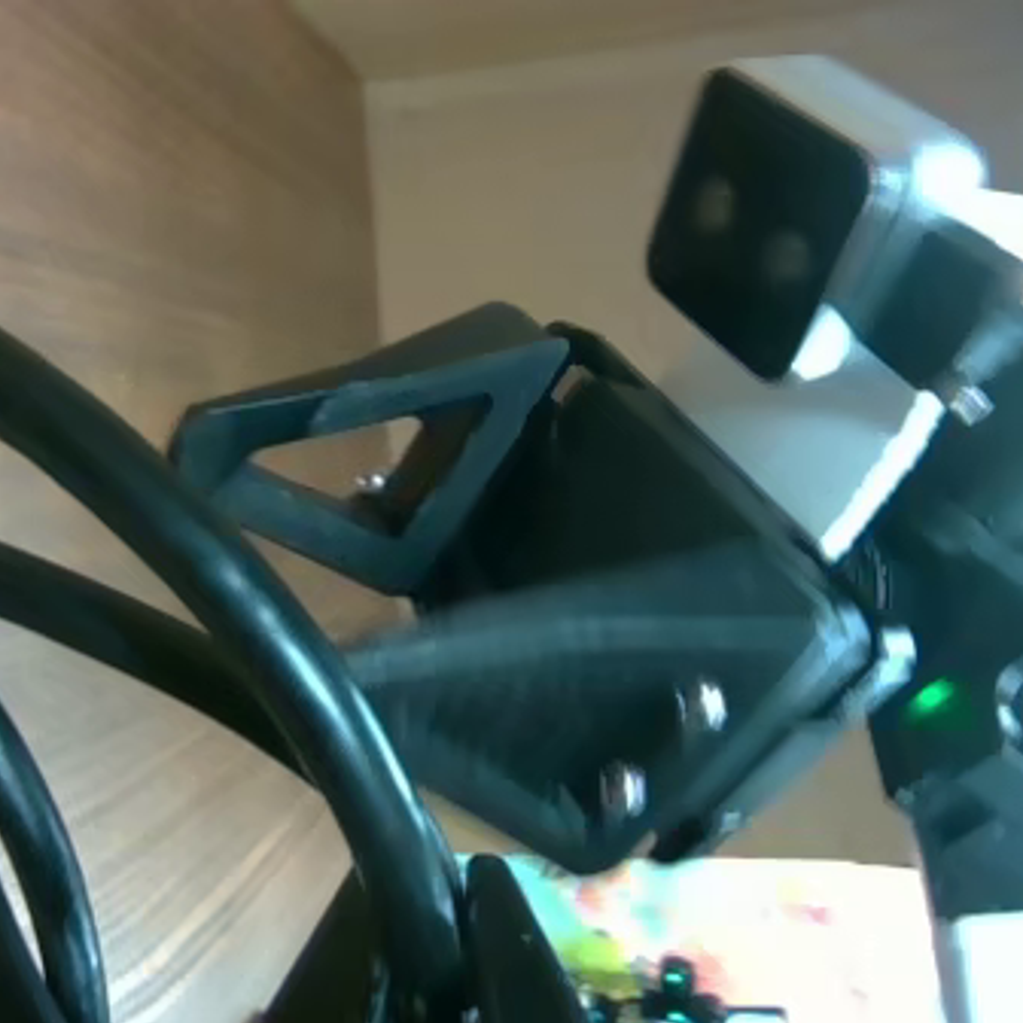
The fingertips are 27.6 cm off the table.
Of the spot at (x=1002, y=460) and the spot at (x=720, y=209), the spot at (x=1002, y=460) is higher.
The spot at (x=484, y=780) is 26.9 cm above the table.
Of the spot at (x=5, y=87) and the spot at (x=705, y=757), the spot at (x=5, y=87) is lower.
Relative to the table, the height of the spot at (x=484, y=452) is 26.0 cm.
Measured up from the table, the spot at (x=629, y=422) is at 29.0 cm.
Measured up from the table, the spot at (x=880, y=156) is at 33.0 cm.
